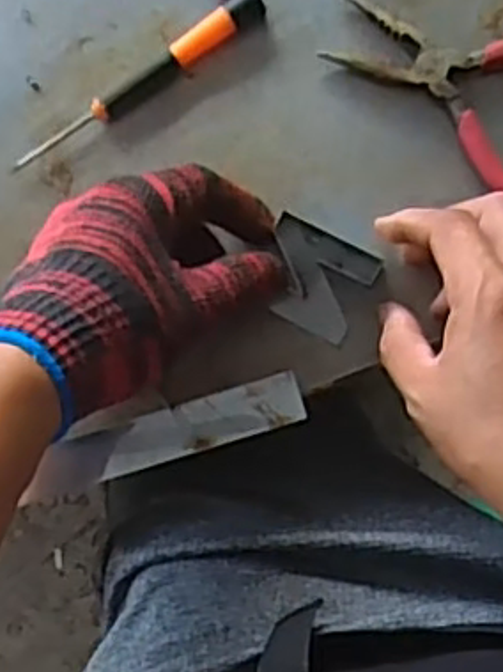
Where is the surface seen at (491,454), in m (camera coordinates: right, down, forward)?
(0.100, 0.049, 0.404)

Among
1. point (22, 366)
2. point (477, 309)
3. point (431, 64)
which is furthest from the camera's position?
point (431, 64)

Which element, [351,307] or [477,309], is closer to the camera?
[477,309]

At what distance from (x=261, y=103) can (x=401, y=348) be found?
144 millimetres

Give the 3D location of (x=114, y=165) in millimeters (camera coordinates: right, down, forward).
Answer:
(-68, -83, 510)

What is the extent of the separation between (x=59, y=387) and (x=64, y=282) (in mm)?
46

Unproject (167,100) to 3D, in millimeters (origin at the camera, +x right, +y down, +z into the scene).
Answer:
(-41, -114, 507)

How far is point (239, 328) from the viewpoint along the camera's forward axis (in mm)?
511

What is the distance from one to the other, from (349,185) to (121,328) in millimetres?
159

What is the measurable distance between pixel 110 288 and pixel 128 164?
0.124 metres

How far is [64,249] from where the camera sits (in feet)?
1.361

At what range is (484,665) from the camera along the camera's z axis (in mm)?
422

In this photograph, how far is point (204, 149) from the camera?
50.7 cm

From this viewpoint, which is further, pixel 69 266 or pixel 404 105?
pixel 404 105

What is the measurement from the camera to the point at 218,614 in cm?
47.5

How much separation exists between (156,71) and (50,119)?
5.8 cm

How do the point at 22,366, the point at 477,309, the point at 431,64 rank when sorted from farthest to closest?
1. the point at 431,64
2. the point at 477,309
3. the point at 22,366

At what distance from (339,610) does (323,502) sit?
0.072 m

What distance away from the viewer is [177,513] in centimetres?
51.8

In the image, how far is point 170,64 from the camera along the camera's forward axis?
50.2 centimetres

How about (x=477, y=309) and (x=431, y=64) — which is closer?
(x=477, y=309)

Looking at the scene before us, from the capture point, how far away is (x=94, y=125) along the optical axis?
1.670ft

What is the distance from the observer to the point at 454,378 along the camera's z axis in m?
0.418
